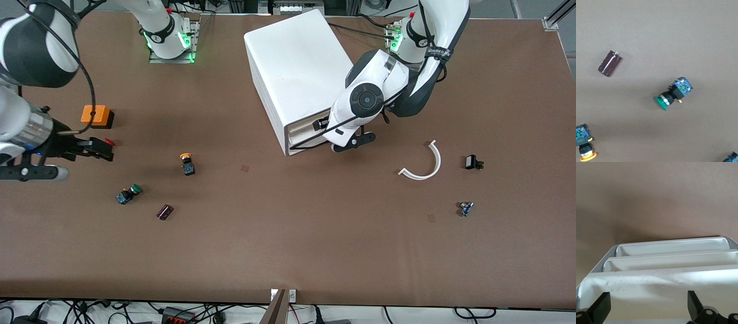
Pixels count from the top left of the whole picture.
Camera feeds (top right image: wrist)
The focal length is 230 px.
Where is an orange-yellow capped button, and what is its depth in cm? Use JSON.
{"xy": [584, 146], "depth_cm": 51.3}
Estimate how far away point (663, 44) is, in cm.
49.8
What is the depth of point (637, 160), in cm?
54.3
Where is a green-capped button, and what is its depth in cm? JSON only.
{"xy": [672, 94], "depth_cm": 49.5}
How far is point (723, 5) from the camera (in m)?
0.48
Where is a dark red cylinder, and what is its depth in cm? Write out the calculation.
Position in the image: (610, 64)
Endpoints: (603, 74), (617, 52)
Size in the image = √((617 − 603)² + (74 − 52)²) = 26 px
Real size ≈ 5.3 cm
Distance = focal length × real size ÷ size in the image = 230 × 5.3 ÷ 26 = 46.9 cm
